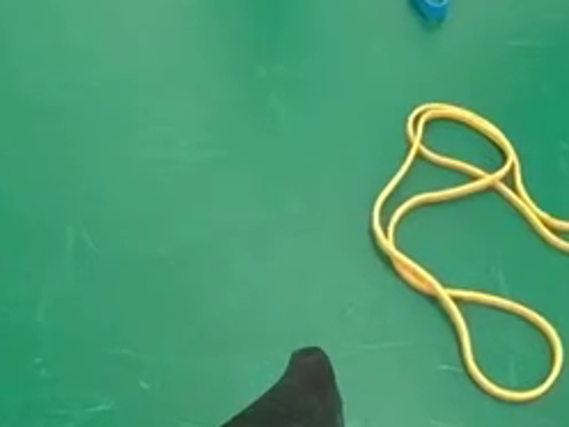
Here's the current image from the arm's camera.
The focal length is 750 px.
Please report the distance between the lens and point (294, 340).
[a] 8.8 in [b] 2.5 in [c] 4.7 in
[a] 8.8 in
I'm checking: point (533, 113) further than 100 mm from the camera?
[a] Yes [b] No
[a] Yes
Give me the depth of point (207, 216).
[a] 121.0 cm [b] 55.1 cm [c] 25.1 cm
[c] 25.1 cm
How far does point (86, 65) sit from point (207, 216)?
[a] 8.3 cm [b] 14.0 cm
[a] 8.3 cm
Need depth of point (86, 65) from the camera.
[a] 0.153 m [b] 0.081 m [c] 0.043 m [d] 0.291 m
[d] 0.291 m
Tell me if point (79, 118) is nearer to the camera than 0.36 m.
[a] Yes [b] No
[a] Yes
